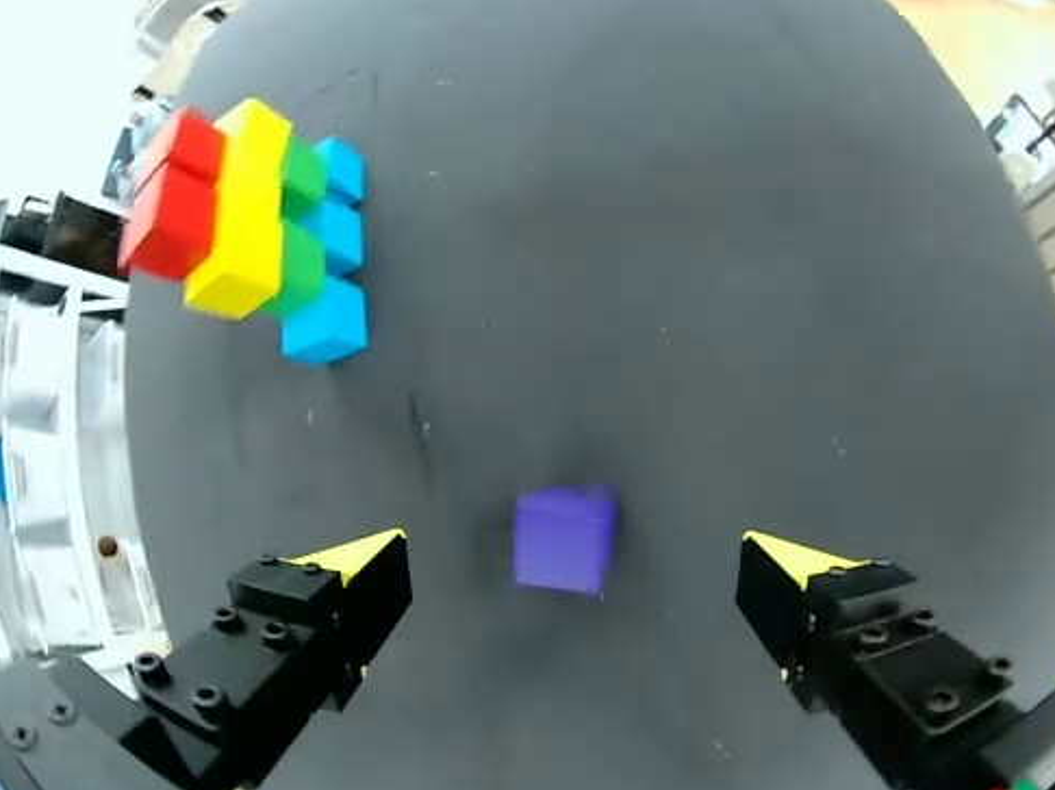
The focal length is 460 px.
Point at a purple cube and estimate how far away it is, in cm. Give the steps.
Pixel: (563, 526)
Opposite edges: (515, 540), (613, 540)
Size in pixels = 613 - 515 = 98 px
True size ≈ 3.3 cm
Distance from the camera = focal length * true size / size in pixels = 460 * 3.3 / 98 = 15.5 cm
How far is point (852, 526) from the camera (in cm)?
14.9
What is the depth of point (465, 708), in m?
0.17
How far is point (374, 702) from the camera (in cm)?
18.5
